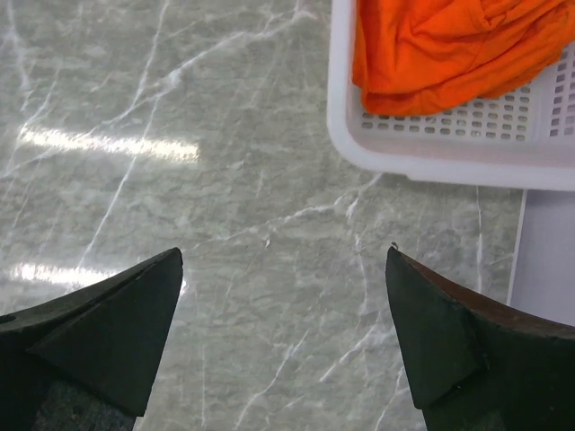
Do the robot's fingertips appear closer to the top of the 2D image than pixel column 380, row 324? Yes.
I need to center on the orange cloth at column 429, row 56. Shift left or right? I'm going with right.
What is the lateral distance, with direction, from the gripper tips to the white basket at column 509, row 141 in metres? My estimate is 0.223 metres right.
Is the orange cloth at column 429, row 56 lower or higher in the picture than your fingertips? In the picture, the orange cloth at column 429, row 56 appears higher than the fingertips.
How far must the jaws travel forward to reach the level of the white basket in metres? I'd say 0.207 metres.
